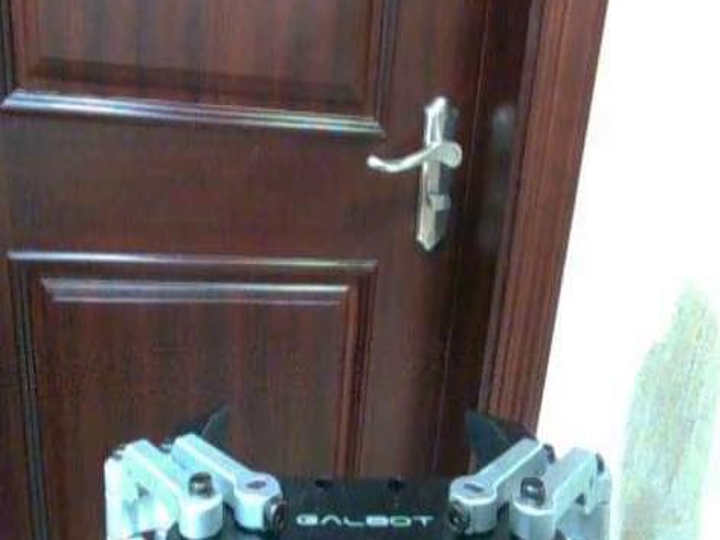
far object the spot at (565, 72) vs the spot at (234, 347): the spot at (234, 347)
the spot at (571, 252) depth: 641 millimetres
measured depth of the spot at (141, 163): 596 millimetres
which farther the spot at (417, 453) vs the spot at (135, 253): the spot at (417, 453)
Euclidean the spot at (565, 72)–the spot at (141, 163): 500 millimetres
